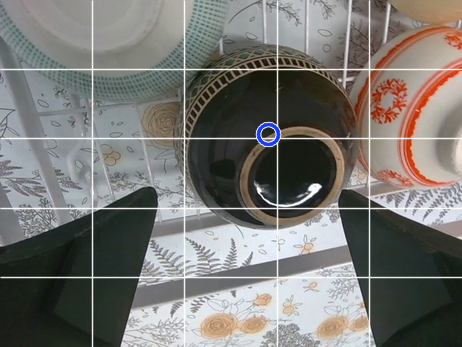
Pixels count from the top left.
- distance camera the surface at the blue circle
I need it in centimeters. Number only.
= 14
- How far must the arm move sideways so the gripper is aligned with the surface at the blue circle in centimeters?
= 1 right
